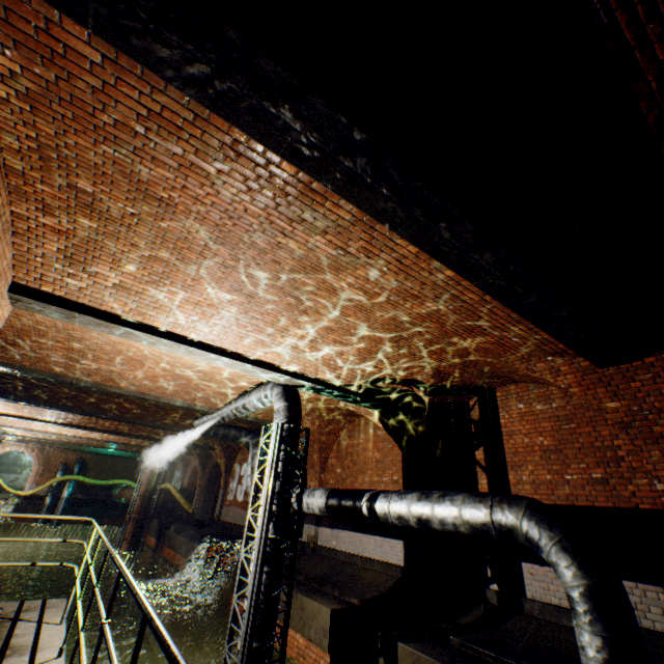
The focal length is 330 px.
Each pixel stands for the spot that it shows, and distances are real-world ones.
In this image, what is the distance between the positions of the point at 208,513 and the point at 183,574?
861 centimetres

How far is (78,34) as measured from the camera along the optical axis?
2.15 metres

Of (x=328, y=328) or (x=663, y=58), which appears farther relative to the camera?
(x=328, y=328)

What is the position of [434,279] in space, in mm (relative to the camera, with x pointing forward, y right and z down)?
(4168, 1283, -658)

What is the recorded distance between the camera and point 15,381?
11023mm

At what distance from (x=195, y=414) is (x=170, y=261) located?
10481mm

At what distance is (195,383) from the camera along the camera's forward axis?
31.3ft

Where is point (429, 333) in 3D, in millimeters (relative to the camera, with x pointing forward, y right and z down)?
(5887, 1720, 28)

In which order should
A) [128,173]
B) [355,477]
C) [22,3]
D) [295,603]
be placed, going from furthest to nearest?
[355,477]
[295,603]
[128,173]
[22,3]

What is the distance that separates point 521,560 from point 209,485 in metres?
21.4

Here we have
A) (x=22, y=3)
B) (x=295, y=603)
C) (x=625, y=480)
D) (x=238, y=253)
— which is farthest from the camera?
(x=295, y=603)

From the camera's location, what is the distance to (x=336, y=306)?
5375 mm

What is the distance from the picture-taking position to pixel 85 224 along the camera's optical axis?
4.13m

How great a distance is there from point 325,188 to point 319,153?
319 mm

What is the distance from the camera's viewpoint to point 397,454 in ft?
32.4

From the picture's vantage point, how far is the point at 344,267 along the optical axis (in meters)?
4.33

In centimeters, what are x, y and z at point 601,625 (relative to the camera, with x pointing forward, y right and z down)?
(344, 279, 303)

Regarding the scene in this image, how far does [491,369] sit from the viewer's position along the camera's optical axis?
7113 millimetres

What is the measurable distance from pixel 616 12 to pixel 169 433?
20424 mm

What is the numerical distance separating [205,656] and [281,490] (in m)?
9.59

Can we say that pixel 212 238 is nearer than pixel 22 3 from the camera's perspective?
No

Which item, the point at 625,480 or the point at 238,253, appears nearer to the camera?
the point at 238,253

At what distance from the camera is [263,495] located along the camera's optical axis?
20.4ft
